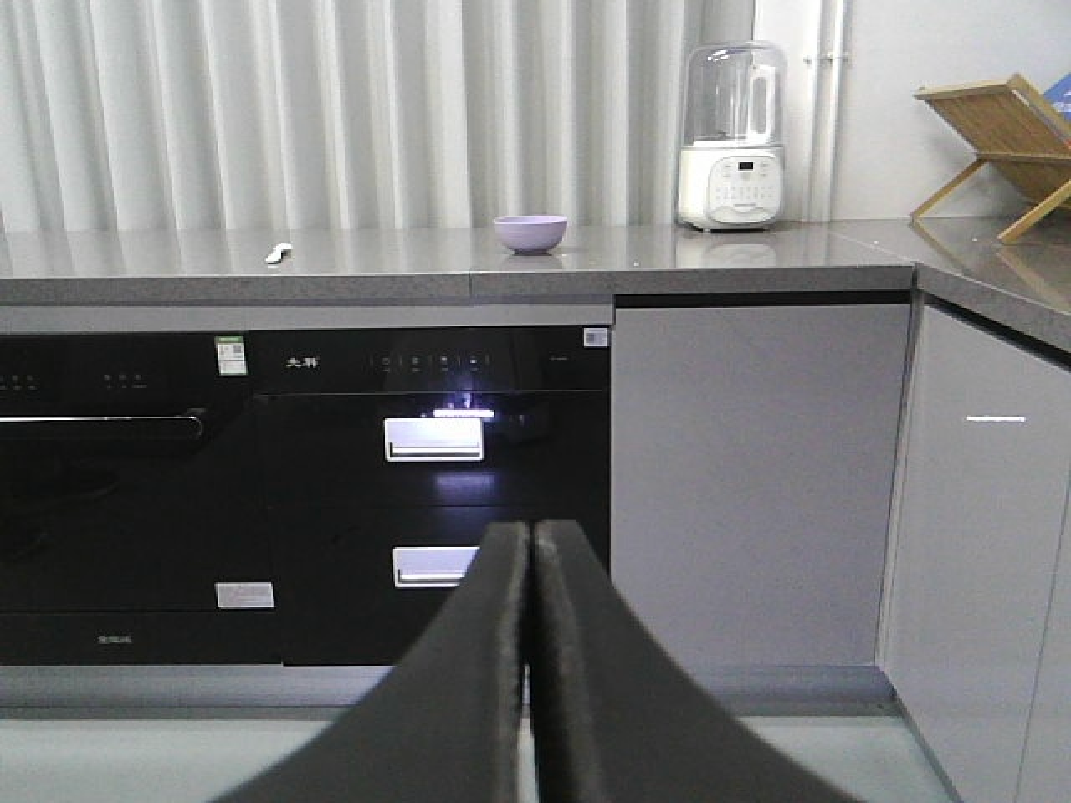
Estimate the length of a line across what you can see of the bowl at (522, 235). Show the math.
Real size ≈ 11.1 cm
Opposite edges: (497, 235), (563, 235)
Size in the image = 563 - 497 = 66 px
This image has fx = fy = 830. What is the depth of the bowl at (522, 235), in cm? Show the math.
Distance = focal length · real size / size in the image = 830 · 11.1 / 66 = 139.6 cm
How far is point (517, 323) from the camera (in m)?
1.303
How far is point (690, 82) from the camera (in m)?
1.773
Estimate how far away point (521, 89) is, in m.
1.800
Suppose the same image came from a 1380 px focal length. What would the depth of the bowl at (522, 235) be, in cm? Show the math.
Distance = focal length · real size / size in the image = 1380 · 11.1 / 66 = 232.1 cm
